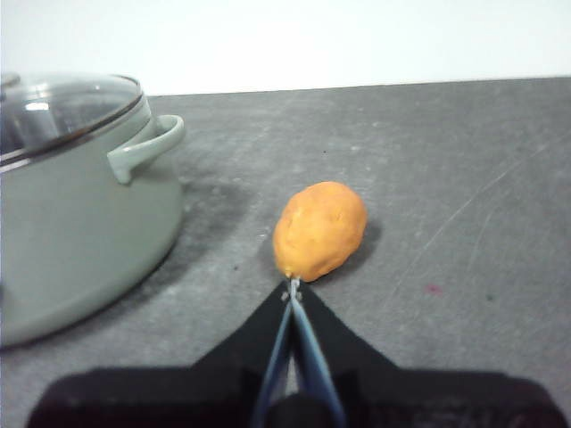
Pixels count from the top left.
From the end effector fingertips to the potato at pixel column 320, row 228 it is one hundred fifty-six millimetres.
Taken left-right from the claw, the pot at pixel column 81, row 215 is located one hundred thirty-eight millimetres to the left.
The along-axis distance from the fingertips to the pot at pixel column 81, row 215 works out to one hundred thirty-two millimetres.
